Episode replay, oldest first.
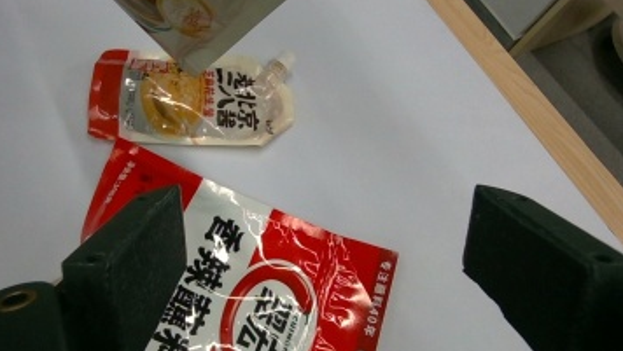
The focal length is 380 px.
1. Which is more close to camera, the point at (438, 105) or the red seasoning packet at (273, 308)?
red seasoning packet at (273, 308)
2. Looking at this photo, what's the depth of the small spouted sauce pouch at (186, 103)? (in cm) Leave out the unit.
29.7
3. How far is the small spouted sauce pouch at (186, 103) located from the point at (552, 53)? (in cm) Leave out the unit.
169.2
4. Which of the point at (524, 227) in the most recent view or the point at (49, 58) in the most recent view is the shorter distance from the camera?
point at (524, 227) in the most recent view
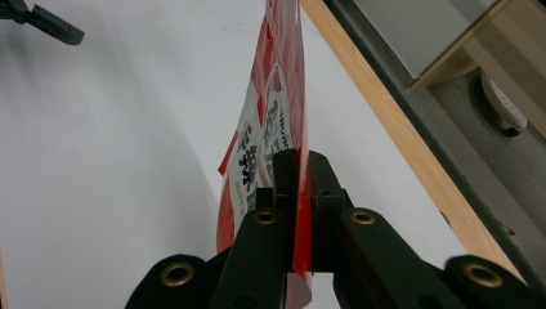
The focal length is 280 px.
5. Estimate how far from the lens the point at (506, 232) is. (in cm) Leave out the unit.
122.8
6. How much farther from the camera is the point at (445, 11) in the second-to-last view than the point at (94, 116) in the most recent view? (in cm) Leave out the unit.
16.4
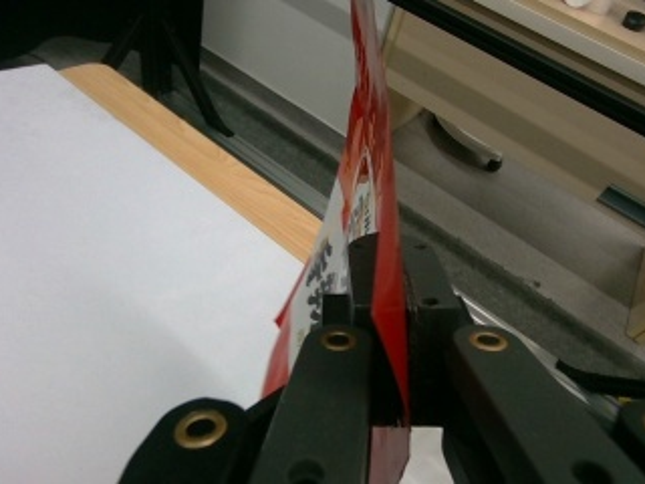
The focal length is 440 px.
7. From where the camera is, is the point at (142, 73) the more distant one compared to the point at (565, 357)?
Yes.
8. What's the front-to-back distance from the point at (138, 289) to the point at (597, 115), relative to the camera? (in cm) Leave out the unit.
68.7
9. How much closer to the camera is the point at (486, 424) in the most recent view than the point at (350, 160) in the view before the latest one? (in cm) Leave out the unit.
35.1
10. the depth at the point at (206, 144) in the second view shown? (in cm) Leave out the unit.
35.7
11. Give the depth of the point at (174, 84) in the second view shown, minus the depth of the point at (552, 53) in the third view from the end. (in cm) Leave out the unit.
-116.6
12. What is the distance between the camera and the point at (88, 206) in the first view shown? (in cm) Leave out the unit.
25.8
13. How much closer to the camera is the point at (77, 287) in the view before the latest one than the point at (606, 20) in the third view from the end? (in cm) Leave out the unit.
141.8
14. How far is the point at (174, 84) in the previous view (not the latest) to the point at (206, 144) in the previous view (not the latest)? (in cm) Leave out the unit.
10.3
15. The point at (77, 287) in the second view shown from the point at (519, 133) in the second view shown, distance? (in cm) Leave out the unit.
200.7
